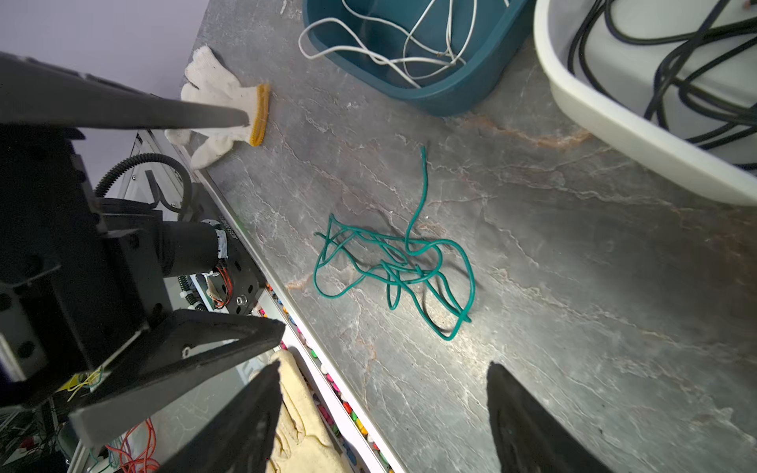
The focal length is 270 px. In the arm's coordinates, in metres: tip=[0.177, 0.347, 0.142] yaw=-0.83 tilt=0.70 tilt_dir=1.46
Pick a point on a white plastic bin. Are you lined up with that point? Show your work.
White plastic bin: at (671, 156)
Where the gripper would land if it went straight down: (460, 301)
Error right in the image ≈ 0.100 m
Error up in the image ≈ 0.078 m
Image right, in the arm's axes = (cos(yaw), sin(yaw)) = (cos(-0.83), sin(-0.83)) = (0.675, -0.738)
Image up, in the arm's axes = (-sin(yaw), cos(yaw)) = (0.738, 0.675)
Move = error right × image right + error up × image up = 0.100 × (0.675, -0.738) + 0.078 × (0.738, 0.675) = (0.125, -0.021) m
New position = tip + move = (0.177, 0.347) + (0.125, -0.021) = (0.302, 0.326) m
Length of the move = √(0.125² + (-0.021)²) = 0.127 m
Lined up (within 0.02 m)? 0.127 ≥ 0.02, so no
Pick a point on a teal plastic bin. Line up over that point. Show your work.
Teal plastic bin: at (455, 89)
Where the gripper would land if it went straight down: (460, 301)
Error right in the image ≈ 0.011 m
Error up in the image ≈ 0.129 m
Image right, in the arm's axes = (cos(yaw), sin(yaw)) = (cos(-0.83), sin(-0.83)) = (0.675, -0.738)
Image up, in the arm's axes = (-sin(yaw), cos(yaw)) = (0.738, 0.675)
Move = error right × image right + error up × image up = 0.011 × (0.675, -0.738) + 0.129 × (0.738, 0.675) = (0.103, 0.079) m
New position = tip + move = (0.177, 0.347) + (0.103, 0.079) = (0.280, 0.426) m
Length of the move = √(0.103² + 0.079²) = 0.130 m
Lined up to begin with (within 0.02 m)? 0.130 ≥ 0.02, so no
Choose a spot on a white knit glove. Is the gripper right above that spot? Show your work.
White knit glove: at (214, 87)
Where the gripper would land if it went straight down: (460, 301)
Error right in the image ≈ -0.318 m
Error up in the image ≈ 0.236 m
Image right, in the arm's axes = (cos(yaw), sin(yaw)) = (cos(-0.83), sin(-0.83)) = (0.675, -0.738)
Image up, in the arm's axes = (-sin(yaw), cos(yaw)) = (0.738, 0.675)
Move = error right × image right + error up × image up = -0.318 × (0.675, -0.738) + 0.236 × (0.738, 0.675) = (-0.040, 0.394) m
New position = tip + move = (0.177, 0.347) + (-0.040, 0.394) = (0.137, 0.741) m
Length of the move = √((-0.040)² + 0.394²) = 0.396 m
Lined up (within 0.02 m)? 0.396 ≥ 0.02, so no
